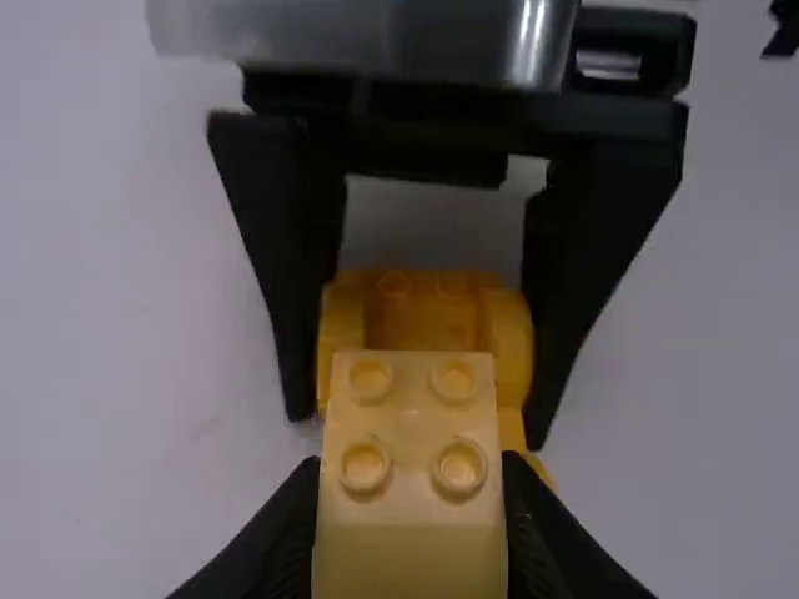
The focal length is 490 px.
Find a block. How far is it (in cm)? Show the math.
Position in the image: (412, 508)
Endpoints: (321, 474), (501, 474)
Span in pixels = 501 − 321 = 180 px
Physical span ≈ 3.2 cm
Depth = focal length × physical span ÷ span in pixels = 490 × 3.2 ÷ 180 = 8.7 cm
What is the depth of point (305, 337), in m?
0.125
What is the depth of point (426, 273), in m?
0.135
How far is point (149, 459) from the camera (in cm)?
13.8
